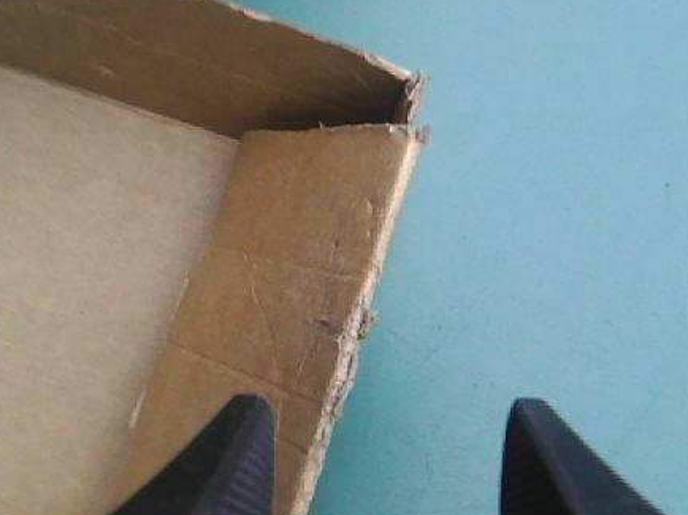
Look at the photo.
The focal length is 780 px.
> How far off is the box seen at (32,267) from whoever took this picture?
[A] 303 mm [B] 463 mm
[A]
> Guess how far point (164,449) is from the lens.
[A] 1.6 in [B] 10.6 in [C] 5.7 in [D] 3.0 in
[B]
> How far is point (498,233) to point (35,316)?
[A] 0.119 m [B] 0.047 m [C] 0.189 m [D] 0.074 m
[C]
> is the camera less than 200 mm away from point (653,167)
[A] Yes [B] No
[B]
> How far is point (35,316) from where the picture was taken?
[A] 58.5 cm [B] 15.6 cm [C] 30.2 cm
[C]
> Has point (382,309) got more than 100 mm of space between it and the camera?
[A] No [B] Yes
[B]
